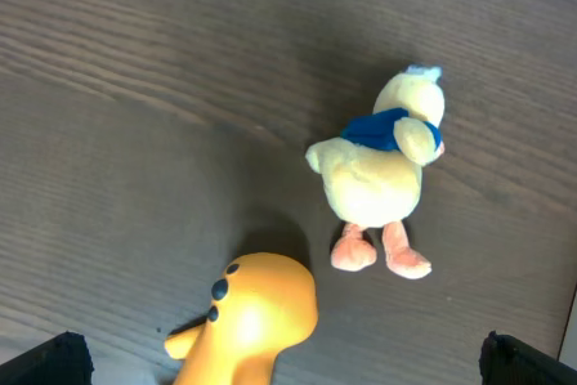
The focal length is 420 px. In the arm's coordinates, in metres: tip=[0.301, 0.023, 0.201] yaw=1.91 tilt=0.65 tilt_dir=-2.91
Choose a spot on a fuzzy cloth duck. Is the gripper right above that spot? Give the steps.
Fuzzy cloth duck: pixel (368, 162)
Going straight down, the gripper lands at: (258, 315)
Offset right in the picture ≈ 0.067 m
Offset up in the picture ≈ 0.093 m
Picture right, in the arm's axes = (cos(yaw), sin(yaw)) = (cos(1.91), sin(1.91)) = (-0.333, 0.943)
Picture up, in the arm's axes = (-sin(yaw), cos(yaw)) = (-0.943, -0.333)
Move = offset right × picture right + offset up × picture up = 0.067 × (-0.333, 0.943) + 0.093 × (-0.943, -0.333) = (-0.110, 0.032) m
New position = tip + move = (0.301, 0.023) + (-0.110, 0.032) = (0.191, 0.055) m
Length of the move = √((-0.110)² + 0.032²) = 0.115 m
Lined up (within 0.02 m)? 0.115 ≥ 0.02, so no
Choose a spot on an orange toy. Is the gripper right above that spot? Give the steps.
Orange toy: pixel (262, 317)
Going straight down, the gripper lands at: (258, 315)
Offset right in the picture ≈ 0.002 m
Offset up in the picture ≈ -0.001 m
Picture right, in the arm's axes = (cos(yaw), sin(yaw)) = (cos(1.91), sin(1.91)) = (-0.333, 0.943)
Picture up, in the arm's axes = (-sin(yaw), cos(yaw)) = (-0.943, -0.333)
Move = offset right × picture right + offset up × picture up = 0.002 × (-0.333, 0.943) + (-0.001) × (-0.943, -0.333) = (0.000, 0.002) m
New position = tip + move = (0.301, 0.023) + (0.000, 0.002) = (0.301, 0.025) m
Length of the move = √(0.000² + 0.002²) = 0.002 m
Lined up (within 0.02 m)? 0.002 < 0.02, so yes
